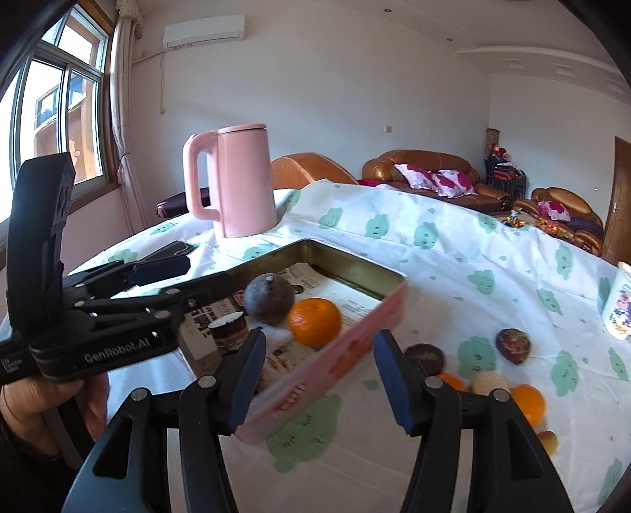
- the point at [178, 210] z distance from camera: 63.0 in.
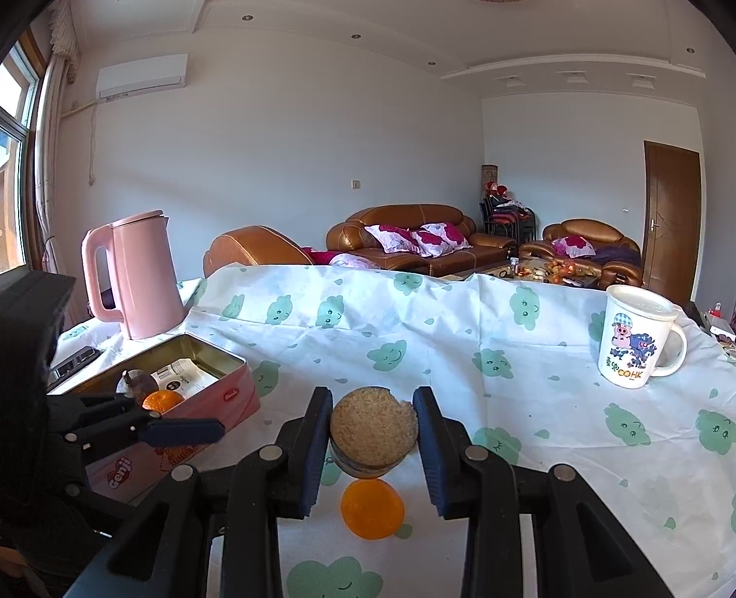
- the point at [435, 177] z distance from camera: 143.0 in.
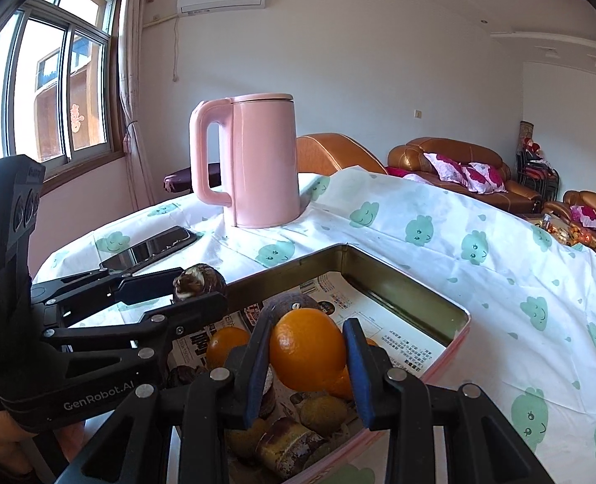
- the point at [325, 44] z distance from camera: 75.8 in.
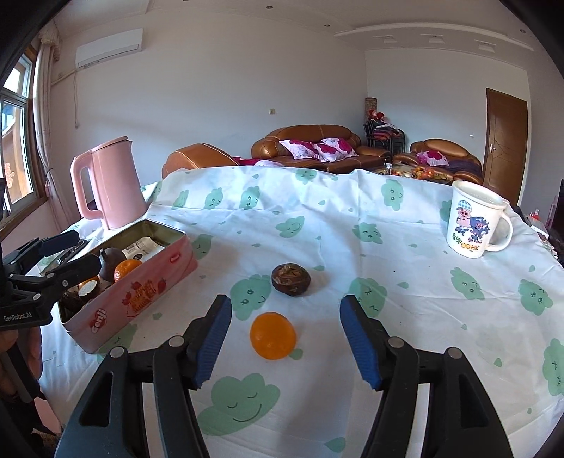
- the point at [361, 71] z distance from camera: 128.4 in.
